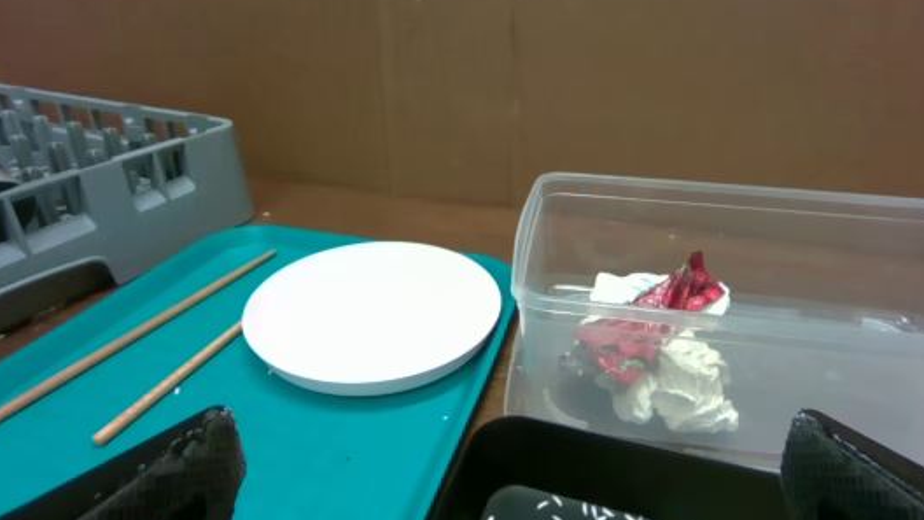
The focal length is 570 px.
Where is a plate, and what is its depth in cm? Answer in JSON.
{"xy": [368, 319], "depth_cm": 42.9}
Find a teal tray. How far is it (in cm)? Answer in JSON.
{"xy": [349, 454], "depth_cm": 31.9}
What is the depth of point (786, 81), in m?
0.526
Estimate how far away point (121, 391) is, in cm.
35.5
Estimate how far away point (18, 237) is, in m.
0.406
